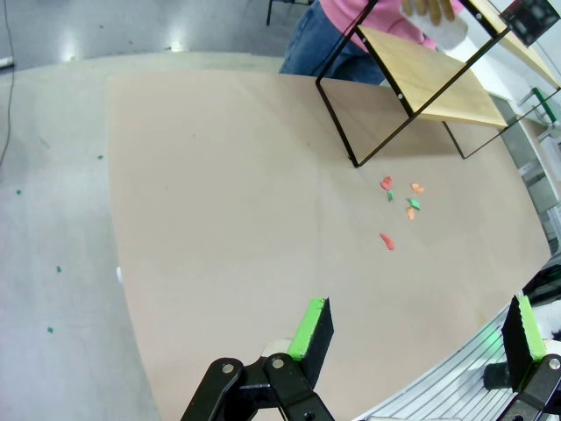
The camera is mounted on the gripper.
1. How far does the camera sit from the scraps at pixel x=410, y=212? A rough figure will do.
approx. 615 millimetres
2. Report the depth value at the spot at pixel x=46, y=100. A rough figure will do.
approx. 1004 millimetres
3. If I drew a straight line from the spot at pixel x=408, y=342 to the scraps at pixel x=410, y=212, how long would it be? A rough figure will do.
approx. 263 millimetres
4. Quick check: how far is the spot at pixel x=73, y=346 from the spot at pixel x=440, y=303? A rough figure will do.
approx. 1042 millimetres
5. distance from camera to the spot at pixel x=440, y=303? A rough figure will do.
approx. 557 millimetres
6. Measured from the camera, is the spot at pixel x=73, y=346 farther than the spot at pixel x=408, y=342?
yes
